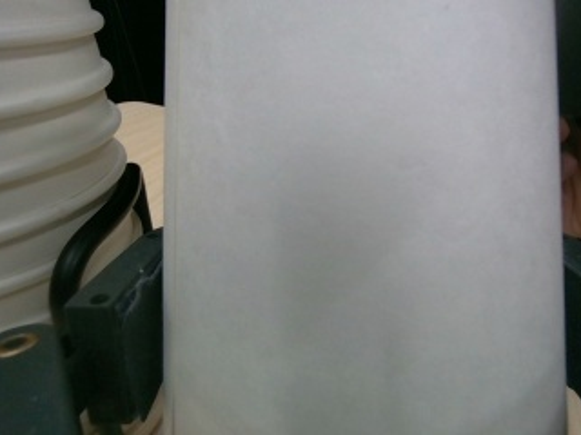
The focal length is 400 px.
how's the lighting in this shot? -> it's fairly dim and soft, with a faint shadow over the middle of the white surface.
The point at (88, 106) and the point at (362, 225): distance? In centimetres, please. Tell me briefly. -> It comes to 8.6 cm.
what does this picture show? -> a plain whitish surface fills most of the view, with dark gripper-like parts at the sides and a ridged cream-colored object on the left.
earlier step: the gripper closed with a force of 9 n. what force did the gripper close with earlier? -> it closed with a force of 9 n.
